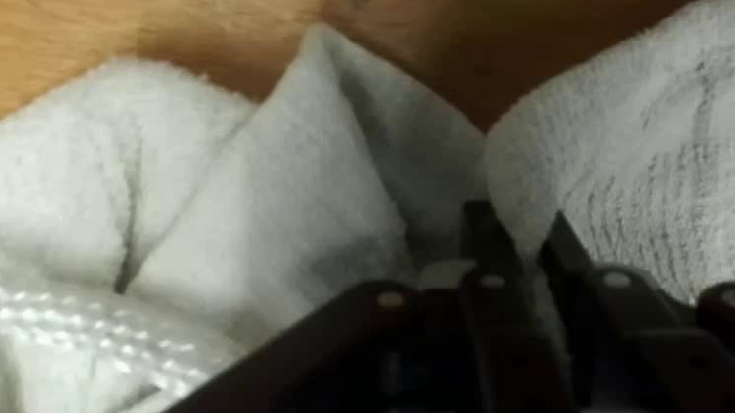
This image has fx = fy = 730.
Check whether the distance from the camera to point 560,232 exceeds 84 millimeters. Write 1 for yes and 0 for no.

1

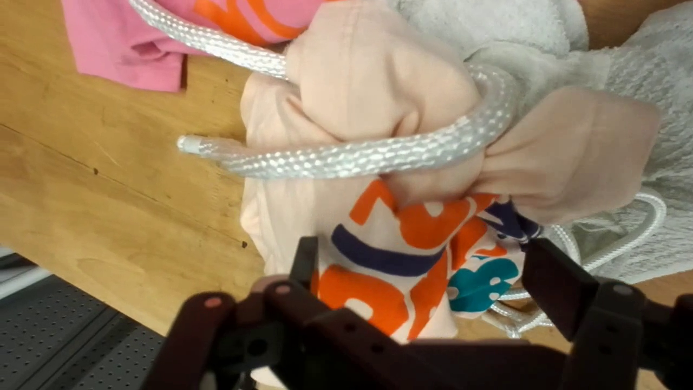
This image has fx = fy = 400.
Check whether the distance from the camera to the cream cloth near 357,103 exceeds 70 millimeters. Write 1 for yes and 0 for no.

1

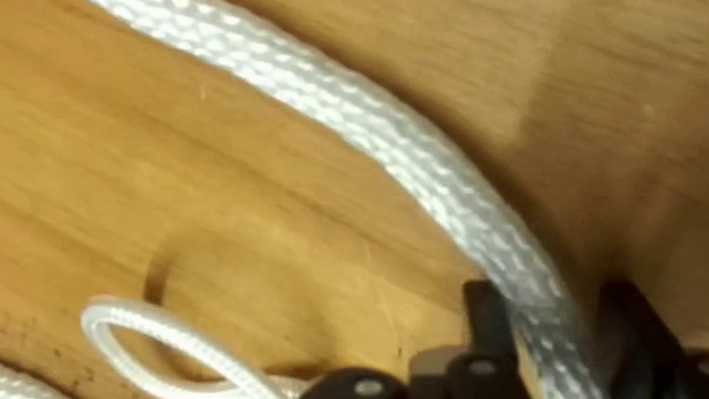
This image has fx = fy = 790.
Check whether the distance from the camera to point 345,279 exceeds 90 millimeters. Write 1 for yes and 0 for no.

1

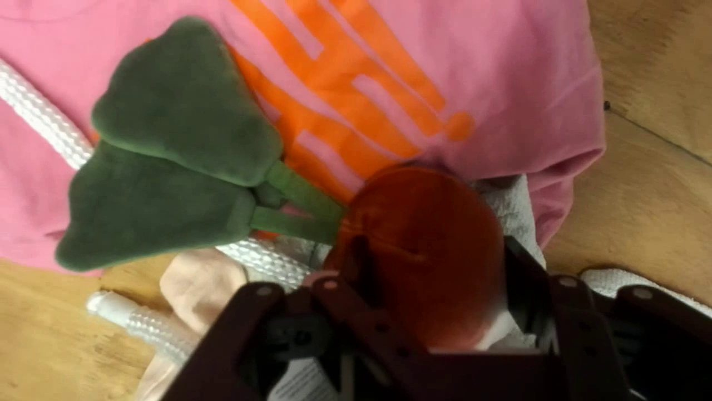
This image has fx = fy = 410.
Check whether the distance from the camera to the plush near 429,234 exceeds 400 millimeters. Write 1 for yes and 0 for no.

0

